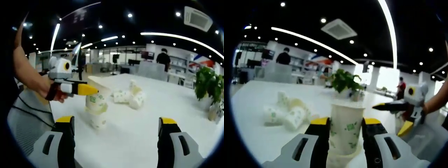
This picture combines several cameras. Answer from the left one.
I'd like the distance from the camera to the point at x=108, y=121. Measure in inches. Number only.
10.2

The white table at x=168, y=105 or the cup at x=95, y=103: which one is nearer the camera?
cup

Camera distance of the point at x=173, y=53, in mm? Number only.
3378

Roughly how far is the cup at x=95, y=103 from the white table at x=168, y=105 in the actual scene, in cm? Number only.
41.2

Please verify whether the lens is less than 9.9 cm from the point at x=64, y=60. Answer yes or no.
no

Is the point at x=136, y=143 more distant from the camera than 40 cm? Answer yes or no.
no

